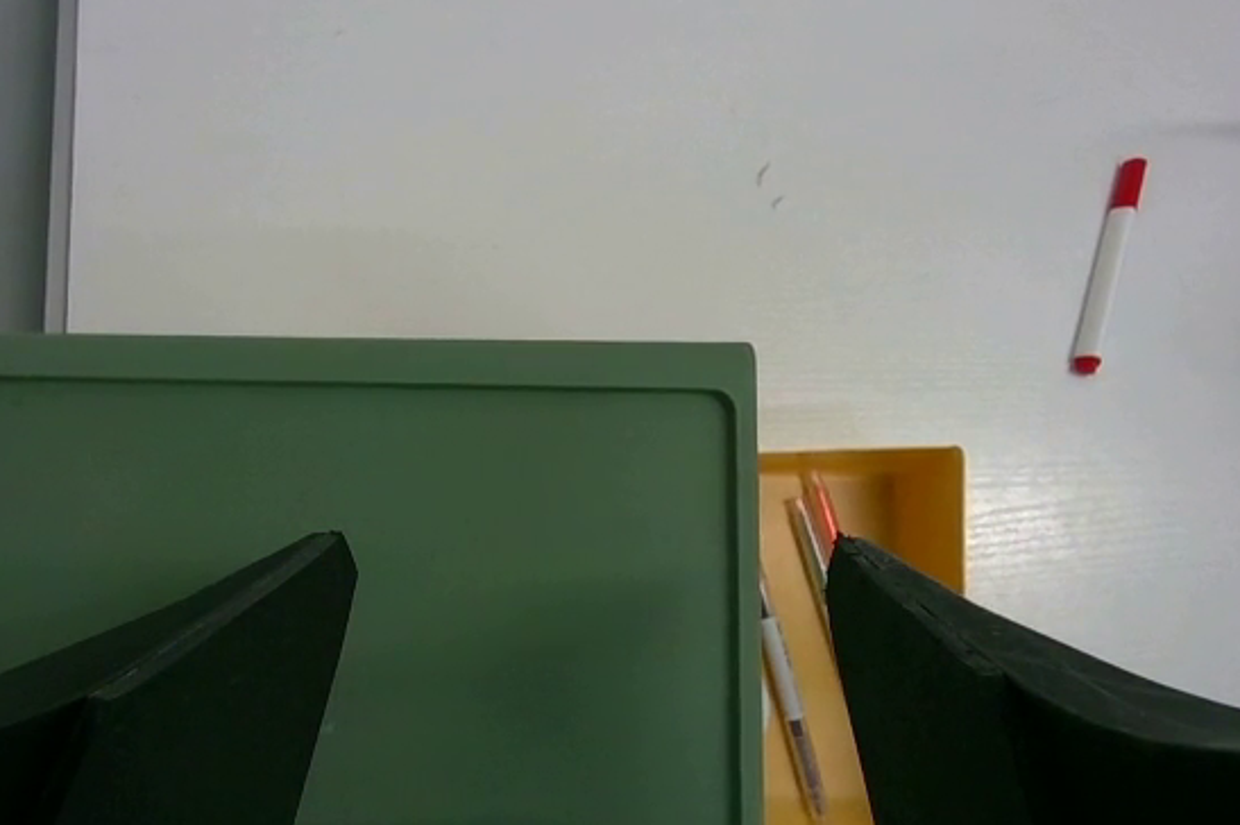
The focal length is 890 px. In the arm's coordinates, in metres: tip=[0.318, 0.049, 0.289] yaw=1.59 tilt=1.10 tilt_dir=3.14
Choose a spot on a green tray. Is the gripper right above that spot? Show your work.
Green tray: pixel (533, 808)
Going straight down, the gripper lands at: (580, 583)
Offset right in the picture ≈ -0.011 m
Offset up in the picture ≈ -0.051 m
Picture right, in the arm's axes = (cos(yaw), sin(yaw)) = (cos(1.59), sin(1.59)) = (-0.019, 1.000)
Picture up, in the arm's axes = (-sin(yaw), cos(yaw)) = (-1.000, -0.019)
Move = offset right × picture right + offset up × picture up = -0.011 × (-0.019, 1.000) + (-0.051) × (-1.000, -0.019) = (0.051, -0.010) m
Goal = tip + move = (0.318, 0.049) + (0.051, -0.010) = (0.369, 0.039) m
Length of the move = √(0.051² + (-0.010)²) = 0.052 m
Lined up (within 0.02 m)? 0.052 ≥ 0.02, so no
